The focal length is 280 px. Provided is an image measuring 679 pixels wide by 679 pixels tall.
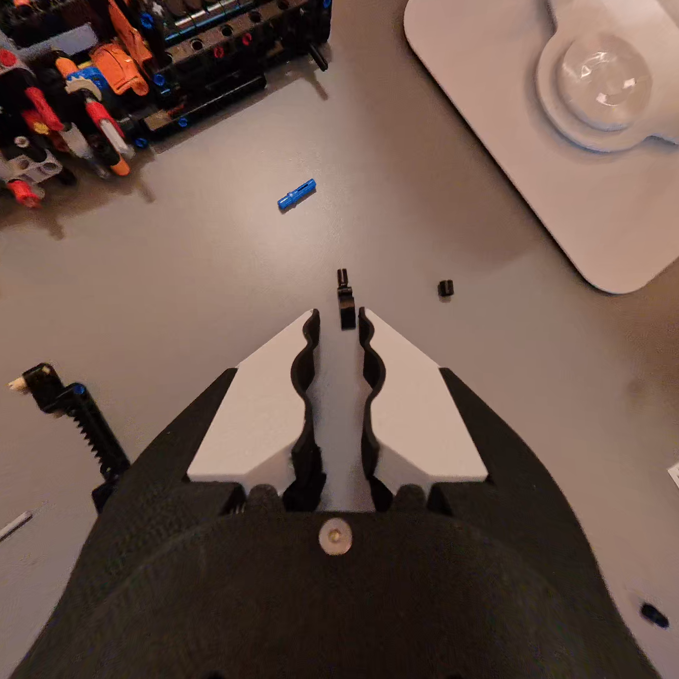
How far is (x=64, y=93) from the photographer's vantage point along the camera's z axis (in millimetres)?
126

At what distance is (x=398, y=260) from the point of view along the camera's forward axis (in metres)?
0.163

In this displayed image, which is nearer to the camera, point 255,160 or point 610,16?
point 255,160

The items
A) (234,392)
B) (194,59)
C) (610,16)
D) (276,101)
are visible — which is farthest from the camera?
(610,16)

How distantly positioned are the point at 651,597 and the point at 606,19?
13.81 inches

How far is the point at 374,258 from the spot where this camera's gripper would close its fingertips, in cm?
3.8

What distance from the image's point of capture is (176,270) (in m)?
0.150

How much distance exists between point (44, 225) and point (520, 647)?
0.748 feet

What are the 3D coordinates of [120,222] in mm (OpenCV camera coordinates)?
(-115, -62, 149)

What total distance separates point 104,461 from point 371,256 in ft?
0.548

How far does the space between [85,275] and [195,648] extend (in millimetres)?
171

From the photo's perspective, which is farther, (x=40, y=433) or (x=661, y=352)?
(x=661, y=352)

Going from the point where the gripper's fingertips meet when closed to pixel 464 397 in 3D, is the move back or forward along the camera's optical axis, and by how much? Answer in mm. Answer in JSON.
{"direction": "back", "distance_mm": 69}

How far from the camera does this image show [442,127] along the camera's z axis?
0.173m

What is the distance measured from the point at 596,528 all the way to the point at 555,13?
309 millimetres

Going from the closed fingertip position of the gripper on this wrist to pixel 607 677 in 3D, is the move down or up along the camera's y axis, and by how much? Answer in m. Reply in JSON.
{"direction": "down", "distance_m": 0.058}

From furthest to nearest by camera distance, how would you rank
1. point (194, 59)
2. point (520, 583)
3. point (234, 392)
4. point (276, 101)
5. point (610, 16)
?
point (610, 16) > point (276, 101) > point (194, 59) > point (234, 392) > point (520, 583)

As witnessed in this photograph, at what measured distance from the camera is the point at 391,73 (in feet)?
0.566

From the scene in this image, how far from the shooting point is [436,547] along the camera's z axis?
4.8cm

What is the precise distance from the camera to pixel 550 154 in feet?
0.573

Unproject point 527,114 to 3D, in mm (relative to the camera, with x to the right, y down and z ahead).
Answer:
(116, -139, 175)

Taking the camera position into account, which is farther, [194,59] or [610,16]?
[610,16]

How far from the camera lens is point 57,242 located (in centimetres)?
14.5

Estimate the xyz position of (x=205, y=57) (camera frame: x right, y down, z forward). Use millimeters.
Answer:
(-65, -137, 138)

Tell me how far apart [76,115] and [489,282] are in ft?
0.748

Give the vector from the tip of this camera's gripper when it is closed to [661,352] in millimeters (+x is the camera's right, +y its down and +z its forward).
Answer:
(197, 23, 22)

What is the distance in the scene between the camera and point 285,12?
0.142m
